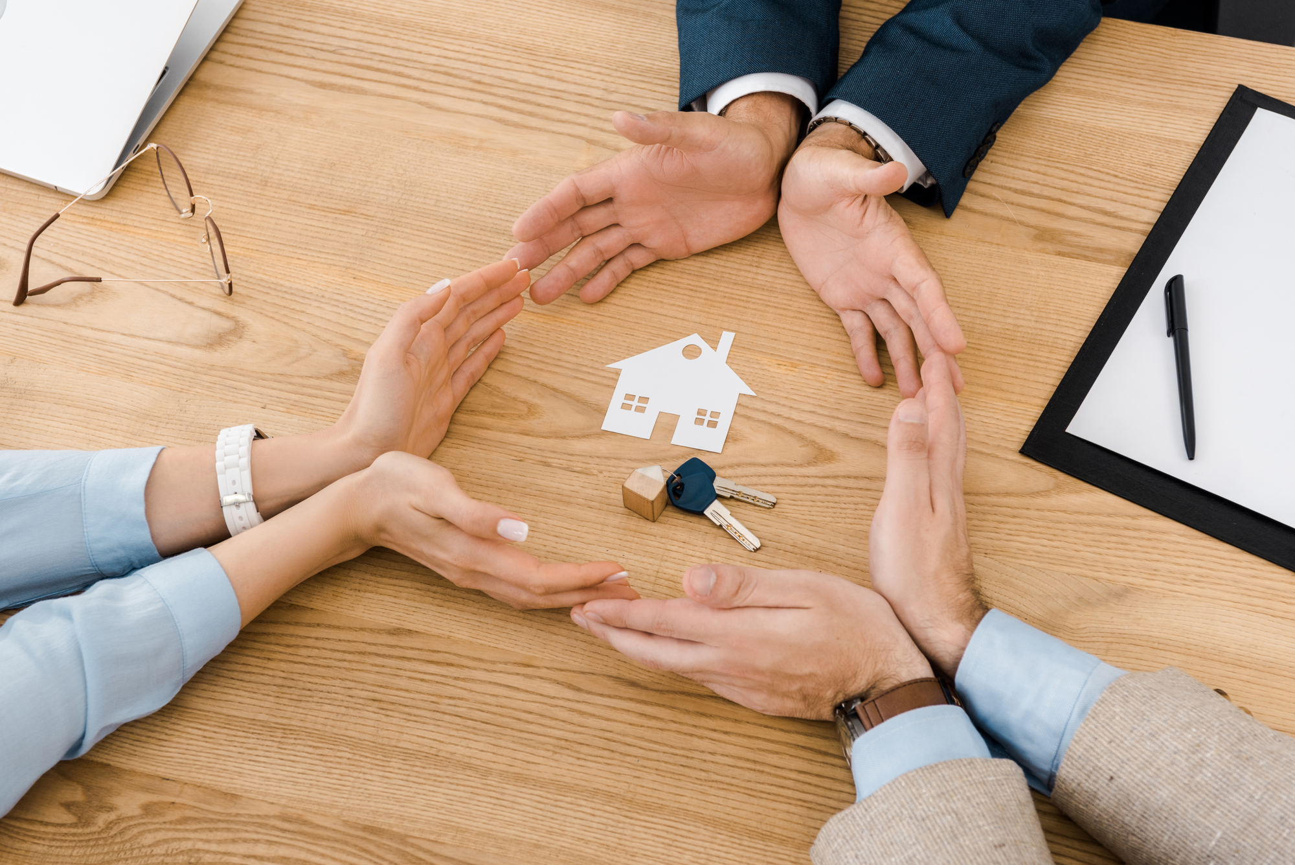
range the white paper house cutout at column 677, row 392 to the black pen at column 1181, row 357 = 32.5 cm
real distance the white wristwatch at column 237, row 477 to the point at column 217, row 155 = 29.8 cm
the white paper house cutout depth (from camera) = 67.7 cm
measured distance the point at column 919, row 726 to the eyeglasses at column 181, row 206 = 63.8 cm
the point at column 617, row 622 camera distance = 58.0 cm
